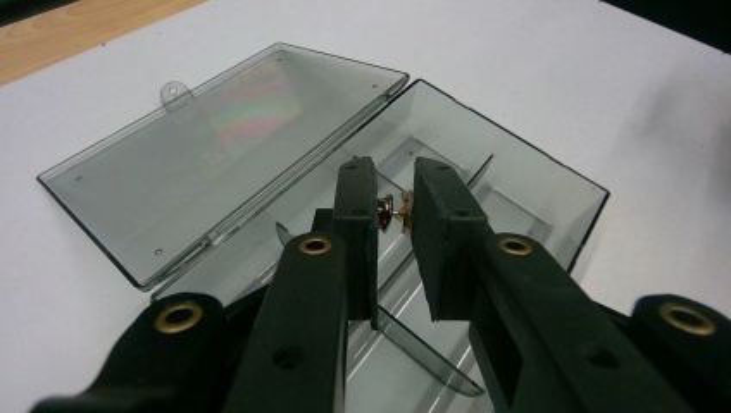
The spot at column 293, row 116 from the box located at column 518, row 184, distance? It comes to 0.155 m.
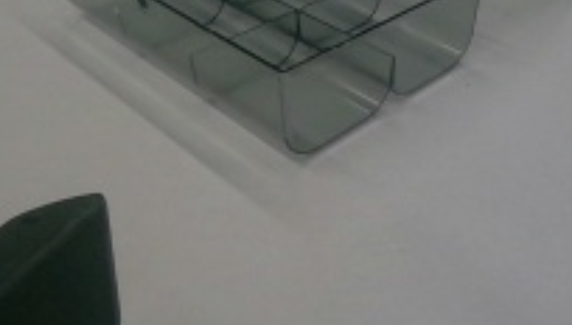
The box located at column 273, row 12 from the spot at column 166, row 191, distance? It comes to 0.128 m.
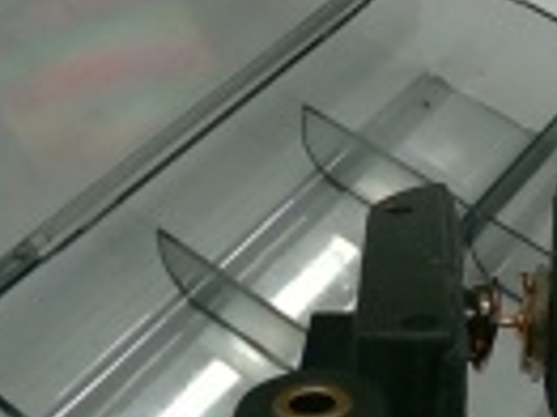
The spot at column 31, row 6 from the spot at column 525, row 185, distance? It comes to 0.180 m.
